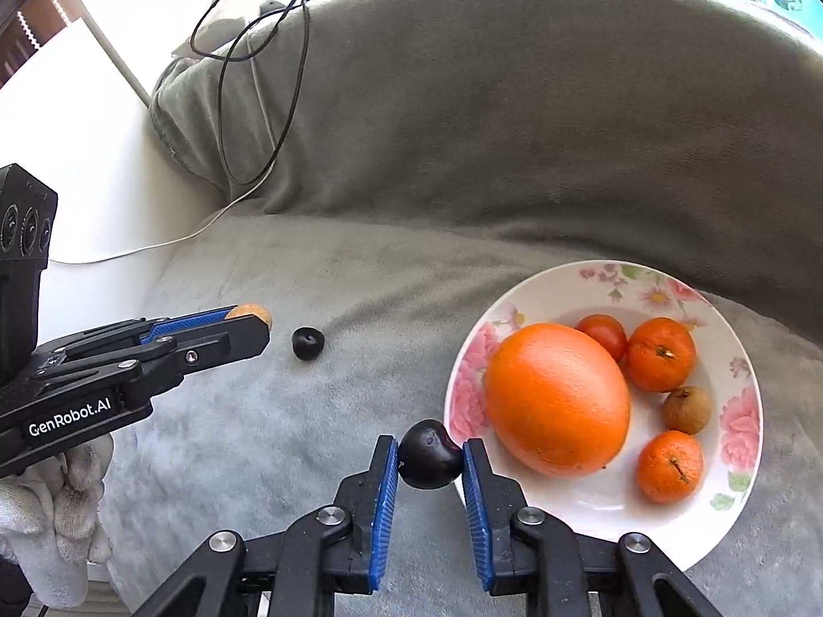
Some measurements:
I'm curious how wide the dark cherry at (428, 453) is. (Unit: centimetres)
Approx. 2.1 centimeters
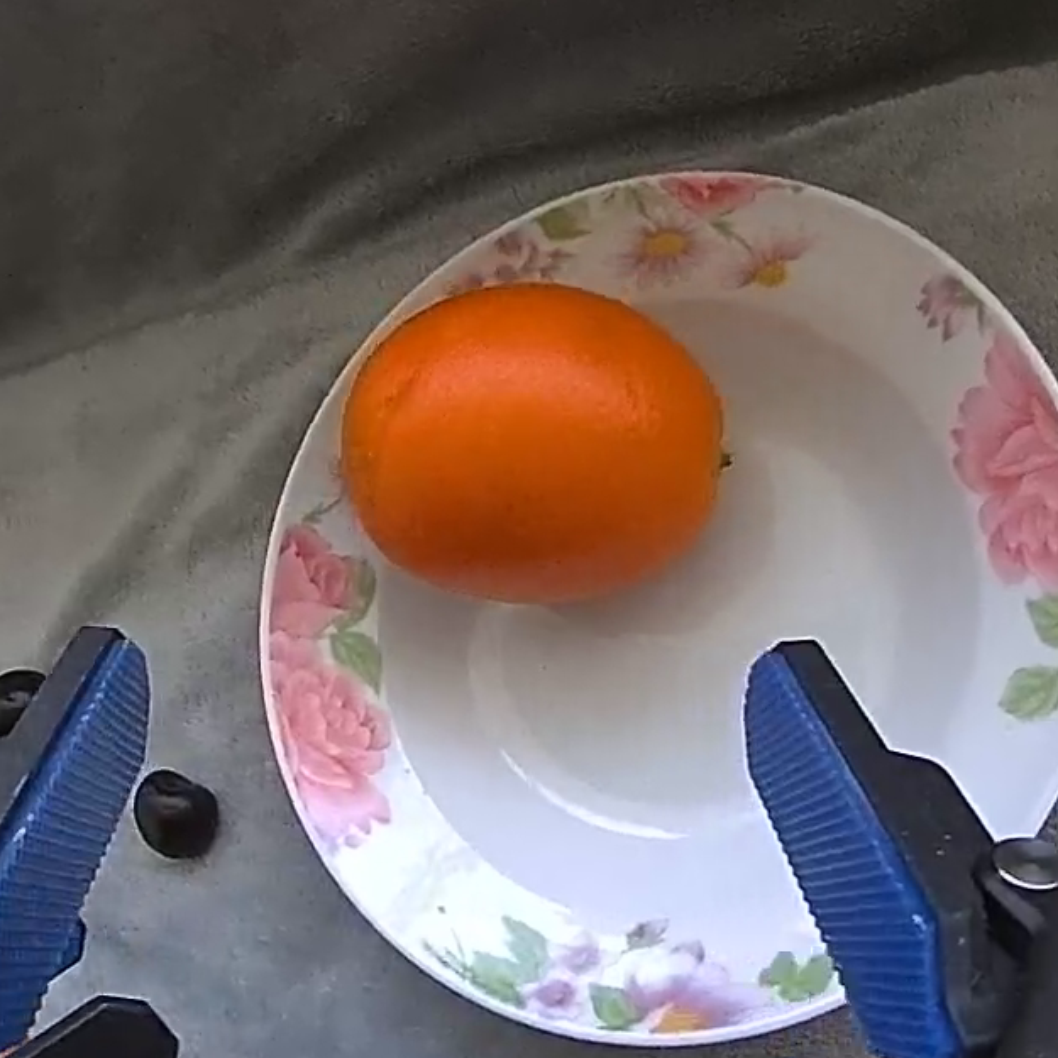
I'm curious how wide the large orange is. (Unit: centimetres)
Approx. 7.4 centimeters
